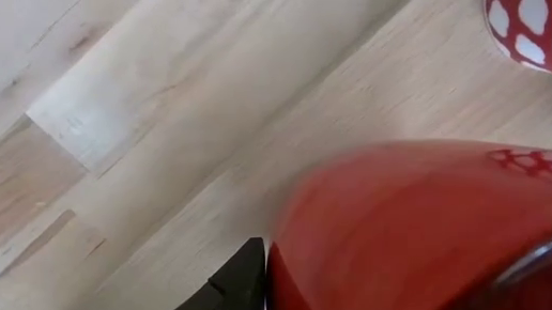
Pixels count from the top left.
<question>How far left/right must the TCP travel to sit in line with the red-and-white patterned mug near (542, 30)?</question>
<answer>8.3 cm right to line up with the red-and-white patterned mug near (542, 30).</answer>
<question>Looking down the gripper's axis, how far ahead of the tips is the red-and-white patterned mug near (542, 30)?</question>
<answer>3.1 cm more.</answer>
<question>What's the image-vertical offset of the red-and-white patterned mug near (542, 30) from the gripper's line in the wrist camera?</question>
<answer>Shift 6.6 cm up to line up.</answer>
